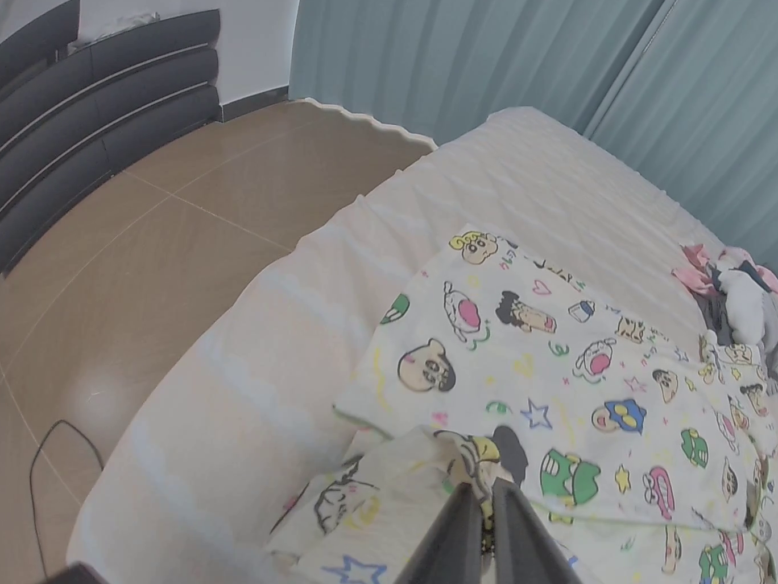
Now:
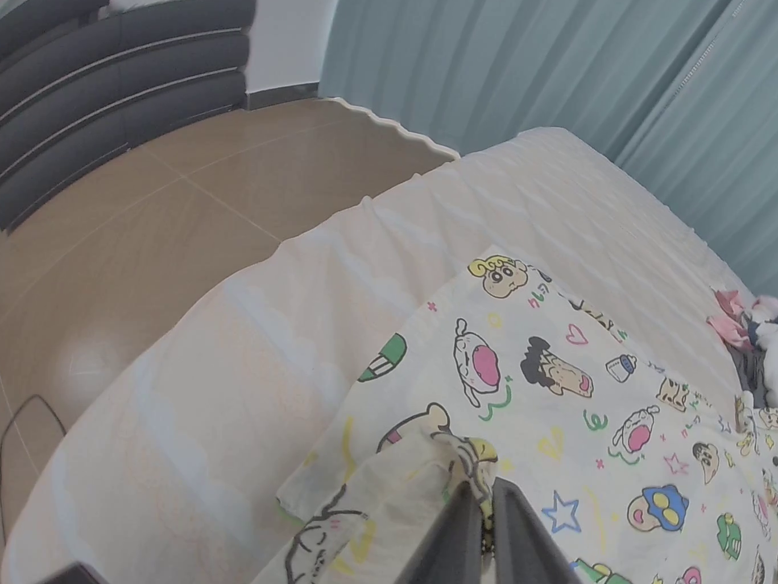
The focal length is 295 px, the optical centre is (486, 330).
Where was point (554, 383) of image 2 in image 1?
[524, 323]
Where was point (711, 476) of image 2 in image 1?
[670, 396]
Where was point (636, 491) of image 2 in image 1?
[598, 403]
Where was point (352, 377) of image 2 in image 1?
[375, 323]
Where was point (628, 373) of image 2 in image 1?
[588, 315]
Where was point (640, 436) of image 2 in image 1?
[601, 362]
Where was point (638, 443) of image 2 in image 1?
[599, 368]
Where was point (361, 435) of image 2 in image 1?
[385, 359]
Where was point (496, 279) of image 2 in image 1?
[472, 250]
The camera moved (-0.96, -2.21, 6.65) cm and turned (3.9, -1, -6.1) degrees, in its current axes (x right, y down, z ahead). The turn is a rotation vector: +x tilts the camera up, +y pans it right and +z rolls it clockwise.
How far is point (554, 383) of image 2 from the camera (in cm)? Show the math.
Same point in image 1: (524, 323)
Lens distortion: small
With the camera's turn undone = (524, 323) rotated by (-3.9, 1, 6.1) degrees = (529, 347)
Parallax in y = 347 - 383 = -36 px
Pixels from centre = 347 - 330 = 17 px
Depth = (focal length * move down - pixels from centre * move ahead) / parallax = (295 * (-2.21) - 17 * 6.65) / (-36) = (-651.95 - 113.05) / (-36) = -765 / (-36) = 21.2 cm
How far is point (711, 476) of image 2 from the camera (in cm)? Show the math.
Same point in image 1: (670, 396)
Lens distortion: too large to triangulate
Depth by eye ≈ 21.8 cm
